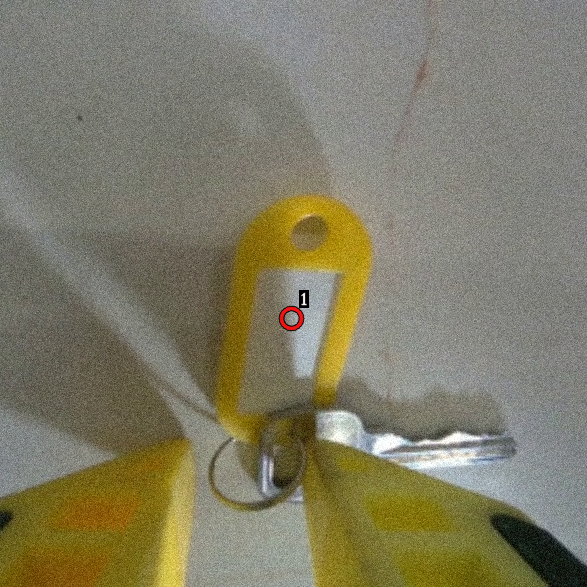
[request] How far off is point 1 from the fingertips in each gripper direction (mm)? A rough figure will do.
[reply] right by 7, up by 31 and forward by 4
